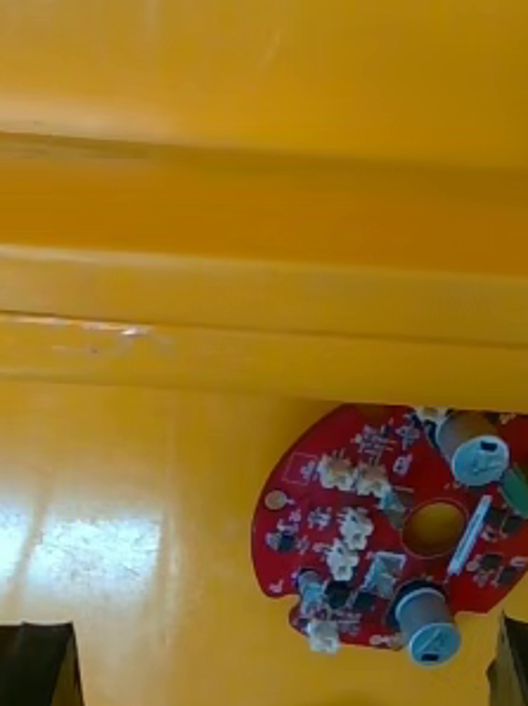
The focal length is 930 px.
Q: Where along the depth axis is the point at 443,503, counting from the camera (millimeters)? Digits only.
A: 278
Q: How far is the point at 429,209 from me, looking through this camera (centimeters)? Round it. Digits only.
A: 22
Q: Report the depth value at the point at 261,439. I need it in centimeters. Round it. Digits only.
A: 27
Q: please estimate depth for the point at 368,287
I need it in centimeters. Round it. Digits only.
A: 19
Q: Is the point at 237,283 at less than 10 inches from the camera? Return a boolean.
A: True
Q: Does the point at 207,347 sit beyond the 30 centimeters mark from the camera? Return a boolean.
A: False
